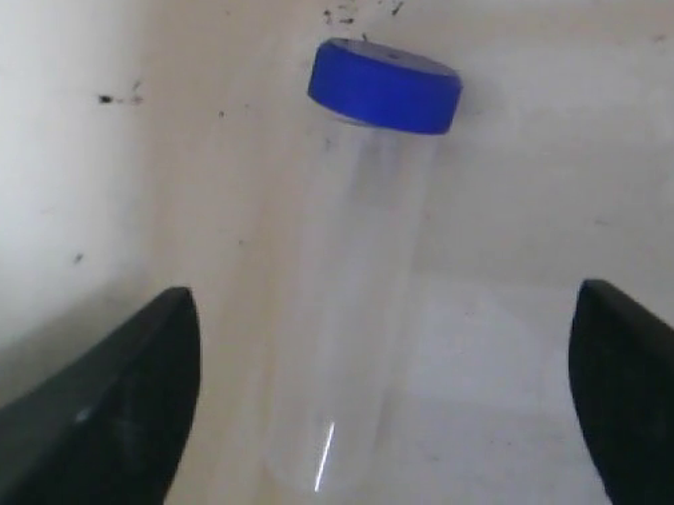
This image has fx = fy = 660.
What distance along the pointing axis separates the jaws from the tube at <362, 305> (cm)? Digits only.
5.3
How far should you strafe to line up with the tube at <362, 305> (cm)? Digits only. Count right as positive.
-0.5
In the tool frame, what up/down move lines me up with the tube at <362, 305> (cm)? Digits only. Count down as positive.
2.9
